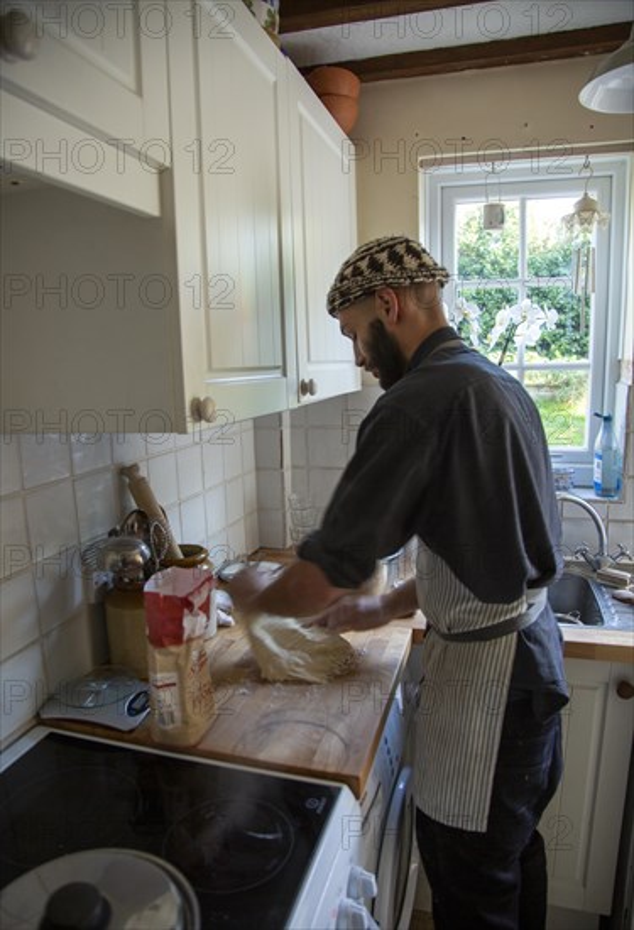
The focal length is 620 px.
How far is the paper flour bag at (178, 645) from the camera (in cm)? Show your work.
Edges: (179, 567), (178, 745)
Physical span ≈ 26.2 cm
Span in the image = √((179 - 178)² + (745 - 567)²) = 178 px
Distance = focal length × physical span / span in the image = 620 × 26.2 / 178 = 91.3 cm
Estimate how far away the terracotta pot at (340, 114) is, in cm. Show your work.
Edges: (322, 95), (350, 133)
Physical span ≈ 12.4 cm
Span in the image = √((350 - 322)² + (133 - 95)²) = 47 px
Distance = focal length × physical span / span in the image = 620 × 12.4 / 47 = 163.6 cm
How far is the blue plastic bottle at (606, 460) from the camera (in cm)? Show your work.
Edges: (606, 414), (606, 498)
Physical span ≈ 23.4 cm
Span in the image = 498 - 414 = 84 px
Distance = focal length × physical span / span in the image = 620 × 23.4 / 84 = 172.7 cm
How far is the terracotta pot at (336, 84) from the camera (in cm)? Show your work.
Edges: (306, 79), (360, 83)
Physical span ≈ 13.9 cm
Span in the image = √((360 - 306)² + (83 - 79)²) = 54 px
Distance = focal length × physical span / span in the image = 620 × 13.9 / 54 = 159.6 cm
